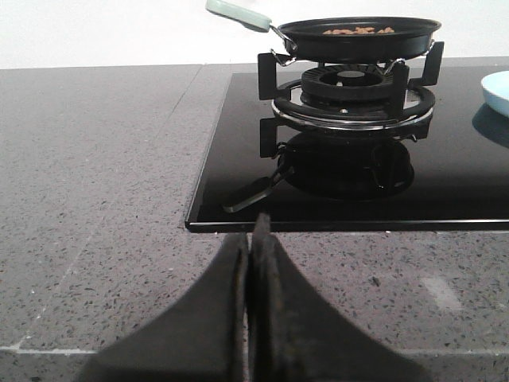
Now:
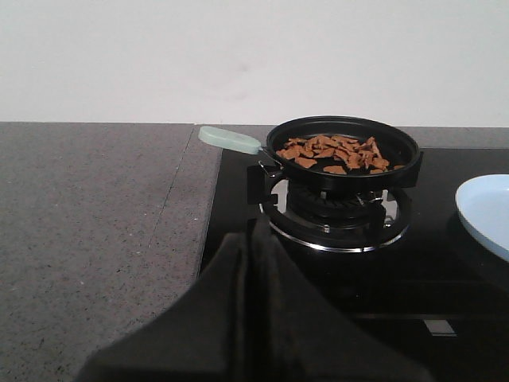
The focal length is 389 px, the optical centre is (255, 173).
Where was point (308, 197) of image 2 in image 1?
[323, 84]
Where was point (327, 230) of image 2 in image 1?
[345, 111]
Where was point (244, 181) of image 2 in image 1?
[255, 94]
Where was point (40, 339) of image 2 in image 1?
[41, 195]
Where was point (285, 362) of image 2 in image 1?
on the gripper
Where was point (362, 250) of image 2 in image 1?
[383, 127]
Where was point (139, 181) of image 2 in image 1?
[146, 98]
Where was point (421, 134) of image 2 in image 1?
hidden
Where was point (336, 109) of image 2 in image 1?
hidden
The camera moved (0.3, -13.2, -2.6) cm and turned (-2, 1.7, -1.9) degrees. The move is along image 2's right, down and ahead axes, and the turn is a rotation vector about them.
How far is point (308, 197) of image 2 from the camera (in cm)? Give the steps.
Match in image 1: (323, 84)
Lens distortion: small
Corrected for the turn = (323, 84) rotated by (2, -1.7, 1.9) degrees = (315, 72)
Parallax in y = 72 - 197 = -125 px
Pixels from centre = 72 - 173 = -101 px
Depth = (focal length * move down - pixels from centre * move ahead) / parallax = (389 * (-13.2) - (-101) * (-2.6)) / (-125) = (-5134.8 - 262.6) / (-125) = -5397.4 / (-125) = 43.2 cm
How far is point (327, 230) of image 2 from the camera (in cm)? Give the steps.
Match in image 1: (345, 111)
Lens distortion: small
Corrected for the turn = (345, 111) rotated by (2, -1.7, 1.9) degrees = (336, 100)
Parallax in y = 100 - 230 = -130 px
Pixels from centre = 100 - 173 = -73 px
Depth = (focal length * move down - pixels from centre * move ahead) / parallax = (389 * (-13.2) - (-73) * (-2.6)) / (-130) = (-5134.8 - 189.8) / (-130) = -5324.6 / (-130) = 41.0 cm
